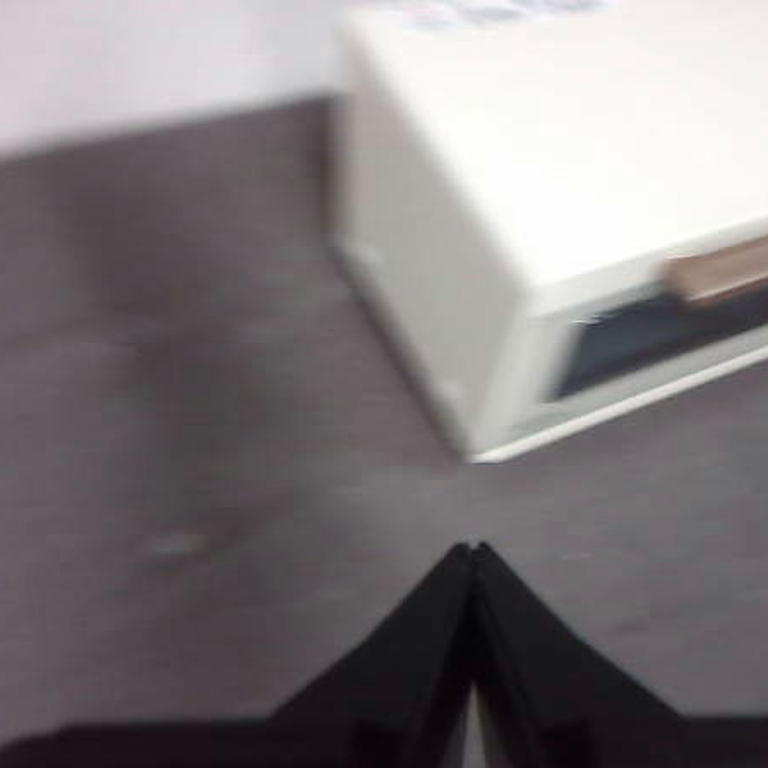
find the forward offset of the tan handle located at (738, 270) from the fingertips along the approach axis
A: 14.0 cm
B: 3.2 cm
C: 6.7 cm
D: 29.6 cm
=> D: 29.6 cm
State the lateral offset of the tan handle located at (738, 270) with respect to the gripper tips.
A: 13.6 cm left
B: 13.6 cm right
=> B: 13.6 cm right
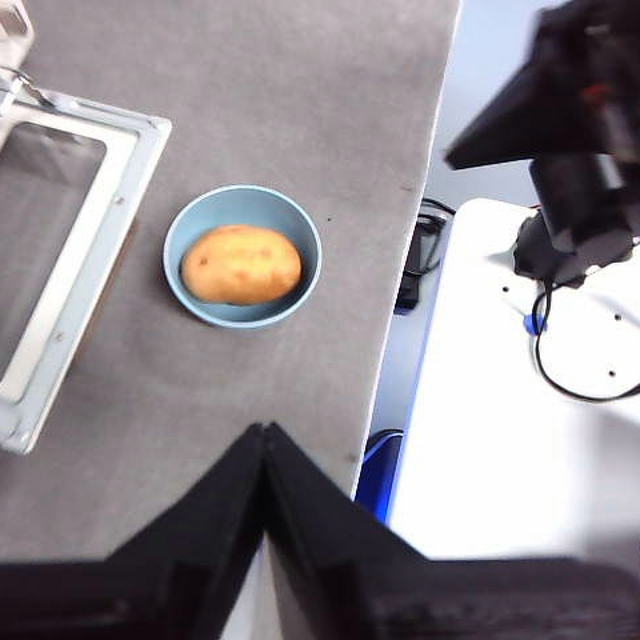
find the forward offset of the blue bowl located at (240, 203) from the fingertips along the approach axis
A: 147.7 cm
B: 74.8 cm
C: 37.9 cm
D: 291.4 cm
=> C: 37.9 cm
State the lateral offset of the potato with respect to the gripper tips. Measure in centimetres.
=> 1.8 cm left
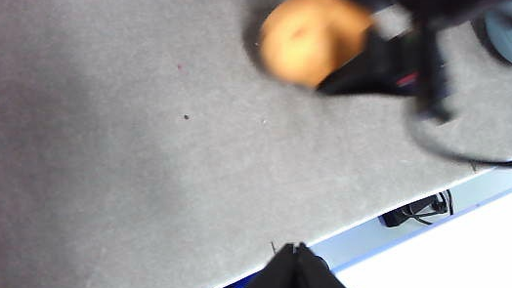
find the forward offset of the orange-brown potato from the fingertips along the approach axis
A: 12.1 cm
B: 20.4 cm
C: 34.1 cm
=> B: 20.4 cm
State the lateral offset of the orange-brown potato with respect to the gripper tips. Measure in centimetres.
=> 1.2 cm right
